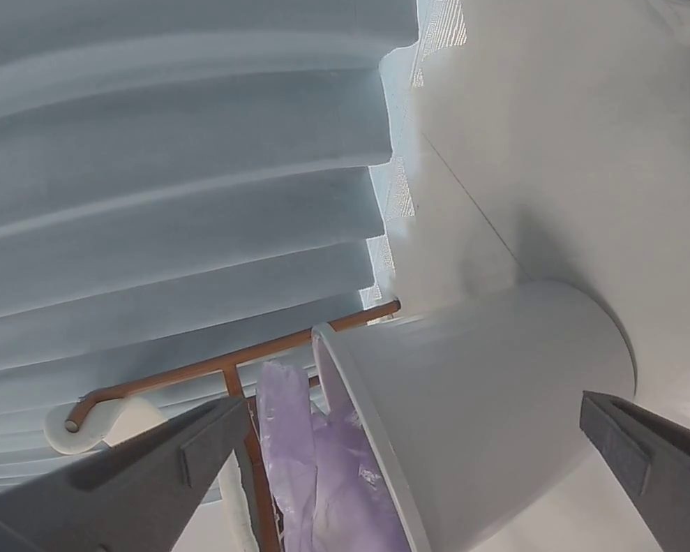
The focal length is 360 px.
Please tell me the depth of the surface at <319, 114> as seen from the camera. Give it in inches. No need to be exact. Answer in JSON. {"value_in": 20}
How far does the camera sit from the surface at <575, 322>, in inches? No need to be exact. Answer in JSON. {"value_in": 10}
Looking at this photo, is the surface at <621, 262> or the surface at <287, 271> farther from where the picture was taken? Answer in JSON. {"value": "surface at <287, 271>"}
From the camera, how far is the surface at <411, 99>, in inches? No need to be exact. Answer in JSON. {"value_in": 20}
